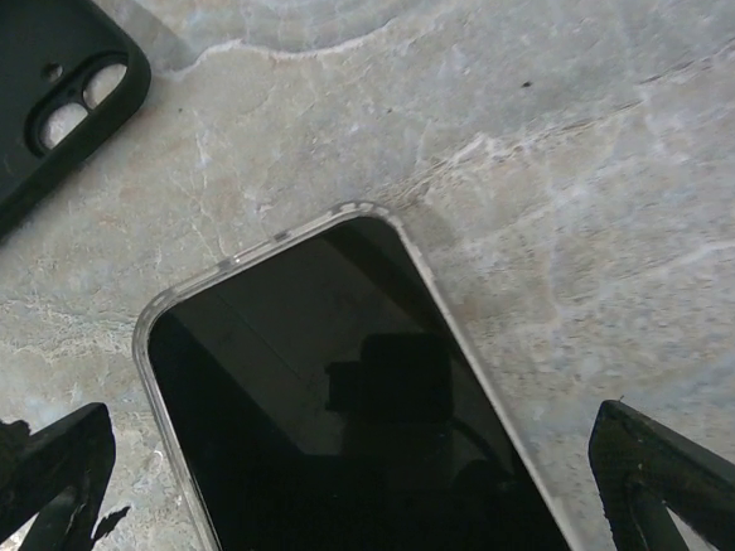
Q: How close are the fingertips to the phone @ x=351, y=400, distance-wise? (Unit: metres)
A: 0.018 meters
